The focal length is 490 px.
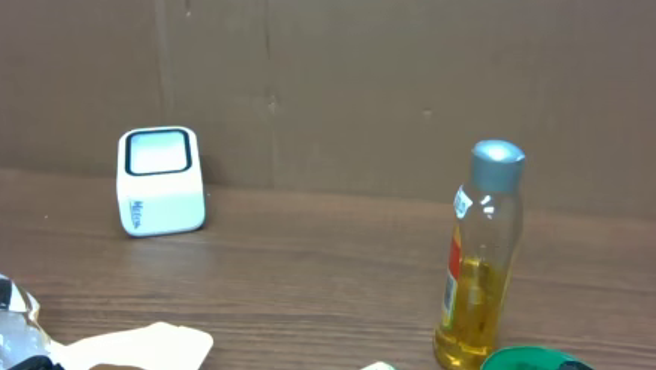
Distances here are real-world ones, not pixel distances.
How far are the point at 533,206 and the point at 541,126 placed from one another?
0.102 m

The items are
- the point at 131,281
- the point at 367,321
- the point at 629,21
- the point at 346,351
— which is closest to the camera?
the point at 346,351

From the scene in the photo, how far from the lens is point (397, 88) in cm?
57.7

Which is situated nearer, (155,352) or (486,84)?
(155,352)

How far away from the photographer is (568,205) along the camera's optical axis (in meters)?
0.592

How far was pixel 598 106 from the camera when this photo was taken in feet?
1.787

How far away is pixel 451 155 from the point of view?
0.595 meters

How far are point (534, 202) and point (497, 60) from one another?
0.180 metres

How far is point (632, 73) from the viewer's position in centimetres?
52.7

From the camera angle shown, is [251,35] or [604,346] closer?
[604,346]

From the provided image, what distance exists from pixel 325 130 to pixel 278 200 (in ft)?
0.353

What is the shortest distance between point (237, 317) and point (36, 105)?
0.491 m

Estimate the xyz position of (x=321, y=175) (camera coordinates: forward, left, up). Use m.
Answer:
(0.637, 0.009, 0.012)

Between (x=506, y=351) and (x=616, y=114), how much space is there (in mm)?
407

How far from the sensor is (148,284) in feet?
1.454

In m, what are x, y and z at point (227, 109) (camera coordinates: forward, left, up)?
(0.627, 0.130, 0.097)

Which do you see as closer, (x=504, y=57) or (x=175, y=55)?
(x=504, y=57)

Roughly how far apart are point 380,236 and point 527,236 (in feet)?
0.534

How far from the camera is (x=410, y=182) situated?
618 mm

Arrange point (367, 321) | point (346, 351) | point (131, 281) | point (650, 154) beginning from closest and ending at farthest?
1. point (346, 351)
2. point (367, 321)
3. point (131, 281)
4. point (650, 154)

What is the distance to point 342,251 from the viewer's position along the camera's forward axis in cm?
50.4

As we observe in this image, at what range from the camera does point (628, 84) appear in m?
0.531

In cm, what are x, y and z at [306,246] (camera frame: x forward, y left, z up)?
(51.0, 2.3, -6.6)
